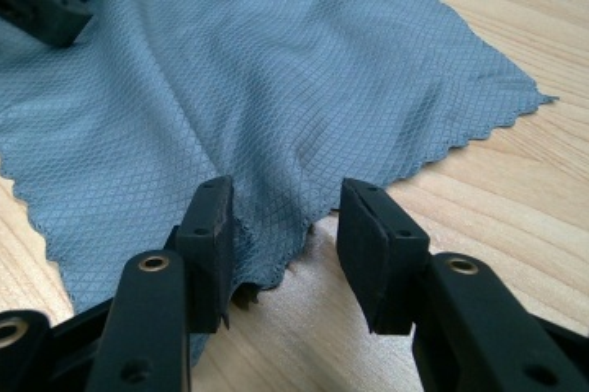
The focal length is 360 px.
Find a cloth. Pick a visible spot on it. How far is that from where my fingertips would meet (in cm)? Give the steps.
Where the fingertips would meet: pixel (286, 216), depth ≈ 11.2 cm
Cloth: pixel (288, 93), depth ≈ 12.7 cm
Ahead = object depth - fingertip depth = 12.7 - 11.2 = 1.5 cm
Right of the fingertips ≈ 0.2 cm
Down from the fingertips ≈ -4.3 cm
Total distance = √(ahead² + right² + down²) = √(1.5² + 0.2² + (-4.3)²) = 4.6 cm
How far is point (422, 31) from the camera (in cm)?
16.2
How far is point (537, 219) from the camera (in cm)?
11.8
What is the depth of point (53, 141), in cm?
12.3
